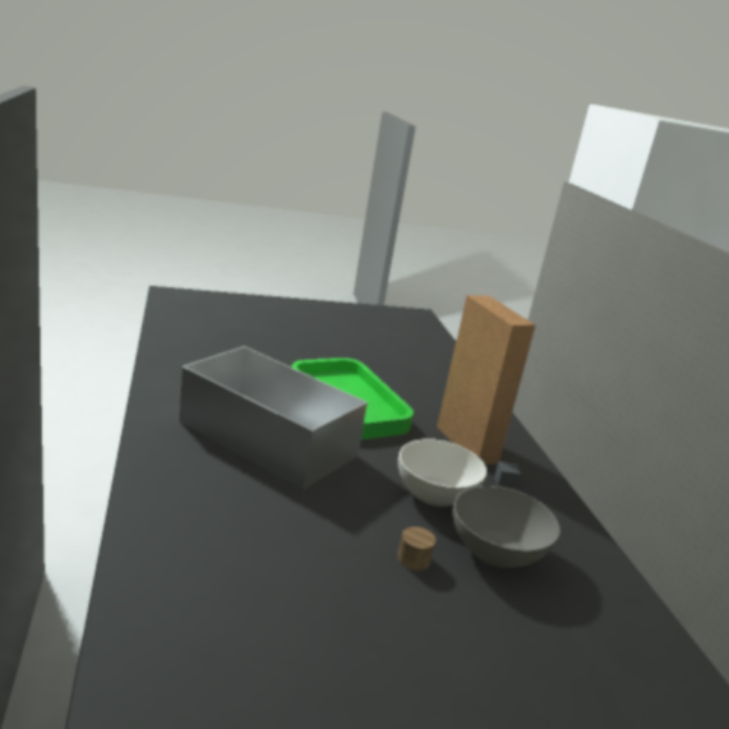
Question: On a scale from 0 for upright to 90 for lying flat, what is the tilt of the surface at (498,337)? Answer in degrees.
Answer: about 0 deg

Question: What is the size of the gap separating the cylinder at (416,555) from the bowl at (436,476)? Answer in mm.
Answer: about 65 millimeters

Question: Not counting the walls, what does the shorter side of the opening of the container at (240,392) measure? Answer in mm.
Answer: about 110 millimeters

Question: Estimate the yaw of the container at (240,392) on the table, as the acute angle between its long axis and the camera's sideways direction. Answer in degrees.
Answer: about 35 deg

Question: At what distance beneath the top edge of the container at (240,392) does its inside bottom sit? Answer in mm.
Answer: about 79 millimeters

